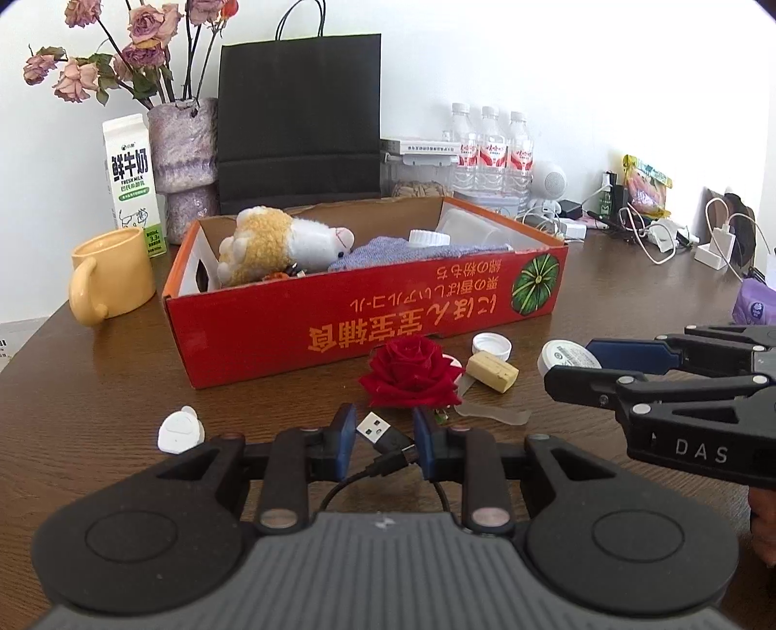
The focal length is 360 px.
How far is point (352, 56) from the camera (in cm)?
43.3
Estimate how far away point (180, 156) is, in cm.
44.2
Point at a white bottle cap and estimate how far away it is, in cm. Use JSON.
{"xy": [493, 345], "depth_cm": 26.4}
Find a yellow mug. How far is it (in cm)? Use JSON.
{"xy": [111, 276], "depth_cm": 29.2}
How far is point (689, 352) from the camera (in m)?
0.142
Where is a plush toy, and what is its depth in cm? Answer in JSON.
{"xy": [281, 243], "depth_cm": 29.8}
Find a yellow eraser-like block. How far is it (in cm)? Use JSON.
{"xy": [493, 371], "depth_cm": 22.8}
